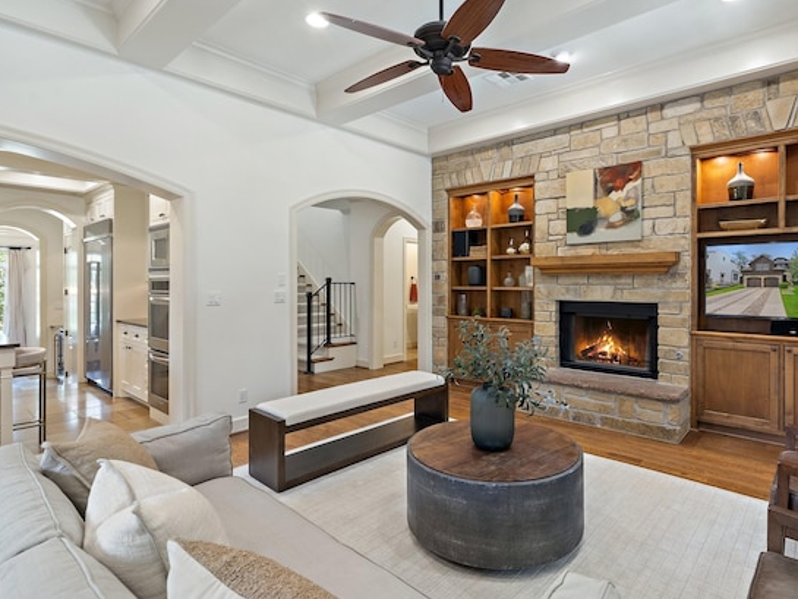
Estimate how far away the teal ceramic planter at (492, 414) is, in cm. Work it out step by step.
Opposite edges: (491, 386), (491, 451)
Real size ~ 36.4 cm
Size in the image = 451 - 386 = 65 px
Focal length ~ 460 px
Distance = focal length * real size / size in the image = 460 * 36.4 / 65 = 257.6 cm
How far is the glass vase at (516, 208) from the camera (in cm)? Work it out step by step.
Opposite edges: (516, 193), (516, 222)
Real size ~ 36.6 cm
Size in the image = 222 - 193 = 29 px
Distance = focal length * real size / size in the image = 460 * 36.6 / 29 = 580.6 cm
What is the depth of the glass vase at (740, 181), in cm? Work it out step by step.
Opposite edges: (739, 161), (739, 201)
Real size ~ 35.5 cm
Size in the image = 201 - 161 = 40 px
Distance = focal length * real size / size in the image = 460 * 35.5 / 40 = 408.2 cm
